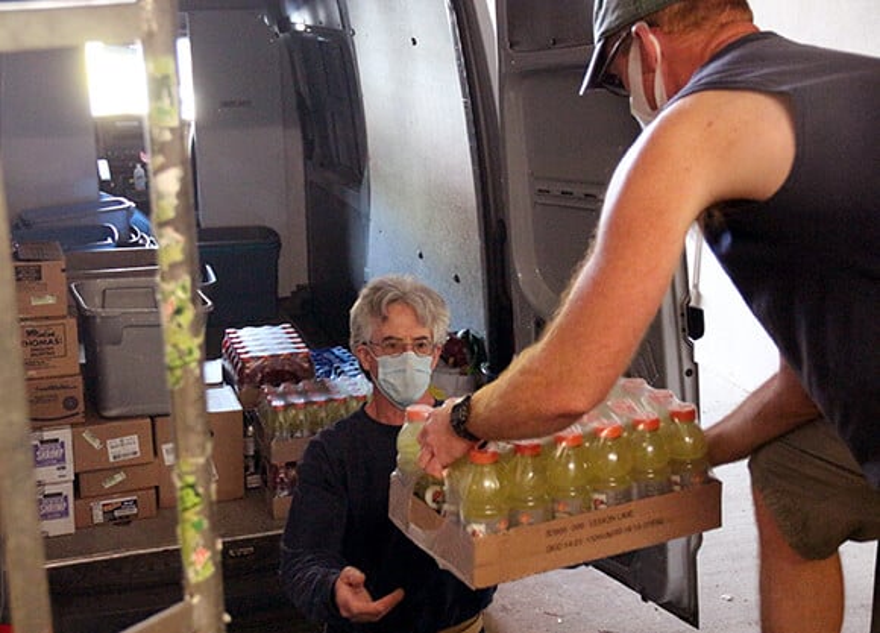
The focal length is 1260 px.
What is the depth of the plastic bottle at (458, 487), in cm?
253.9
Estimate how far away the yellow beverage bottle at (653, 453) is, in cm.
273.8
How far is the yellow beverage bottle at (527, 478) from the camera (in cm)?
257.6
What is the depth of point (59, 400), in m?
4.37
